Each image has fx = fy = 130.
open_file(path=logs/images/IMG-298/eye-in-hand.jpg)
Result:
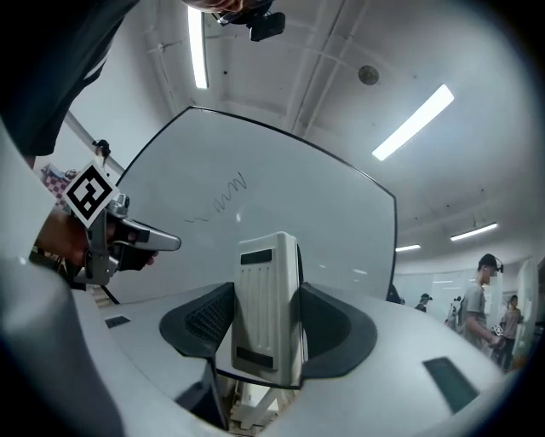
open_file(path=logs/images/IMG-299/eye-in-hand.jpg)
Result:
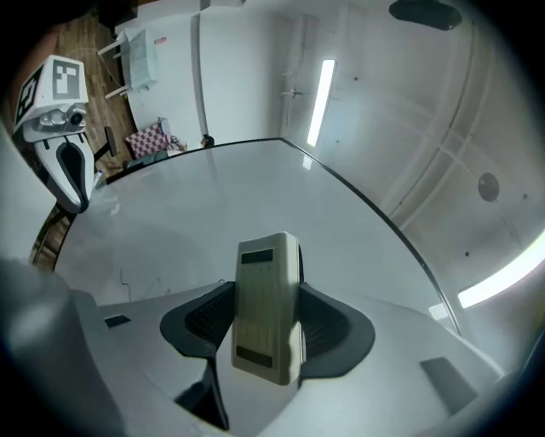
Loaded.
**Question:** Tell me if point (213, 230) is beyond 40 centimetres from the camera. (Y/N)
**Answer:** N

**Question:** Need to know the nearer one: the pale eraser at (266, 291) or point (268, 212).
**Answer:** the pale eraser at (266, 291)

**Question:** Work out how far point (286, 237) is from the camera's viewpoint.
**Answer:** 9.9 centimetres

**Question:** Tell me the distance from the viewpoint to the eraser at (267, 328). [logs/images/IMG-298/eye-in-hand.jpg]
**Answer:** 7.5 centimetres

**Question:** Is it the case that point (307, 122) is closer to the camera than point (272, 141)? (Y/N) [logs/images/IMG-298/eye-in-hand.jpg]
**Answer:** N

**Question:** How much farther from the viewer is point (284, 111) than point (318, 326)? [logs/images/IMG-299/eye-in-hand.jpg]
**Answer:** 220.0 centimetres

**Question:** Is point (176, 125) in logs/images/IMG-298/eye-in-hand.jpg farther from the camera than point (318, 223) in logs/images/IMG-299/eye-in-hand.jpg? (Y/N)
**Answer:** Y

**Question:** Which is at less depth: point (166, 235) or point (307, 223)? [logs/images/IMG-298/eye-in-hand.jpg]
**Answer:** point (166, 235)

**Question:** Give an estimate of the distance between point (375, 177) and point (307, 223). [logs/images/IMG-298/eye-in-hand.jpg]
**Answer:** 299.0 centimetres

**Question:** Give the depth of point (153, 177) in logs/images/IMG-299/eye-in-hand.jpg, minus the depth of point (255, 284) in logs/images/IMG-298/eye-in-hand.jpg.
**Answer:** 20.3 centimetres

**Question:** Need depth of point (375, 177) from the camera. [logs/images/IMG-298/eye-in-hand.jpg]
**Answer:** 228.1 centimetres

